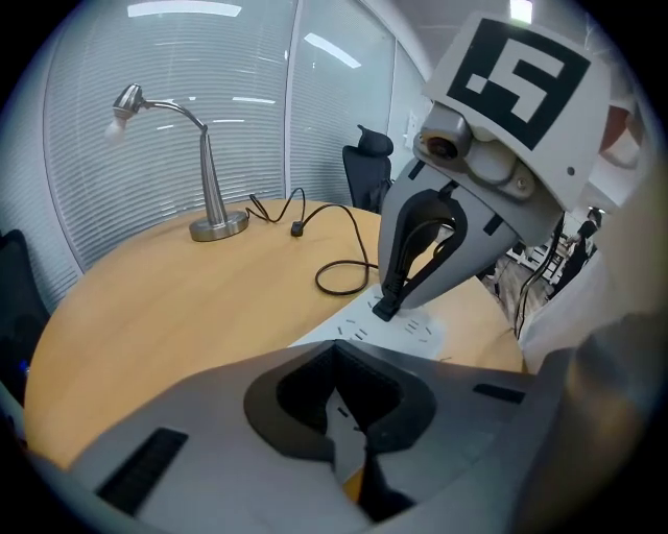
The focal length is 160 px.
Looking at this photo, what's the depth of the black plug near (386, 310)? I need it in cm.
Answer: Roughly 13.2 cm from the viewpoint.
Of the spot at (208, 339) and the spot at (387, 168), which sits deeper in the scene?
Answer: I'd go with the spot at (387, 168).
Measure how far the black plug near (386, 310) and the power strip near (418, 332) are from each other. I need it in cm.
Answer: My estimate is 3.6 cm.
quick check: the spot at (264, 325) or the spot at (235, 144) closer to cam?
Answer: The spot at (264, 325) is closest.
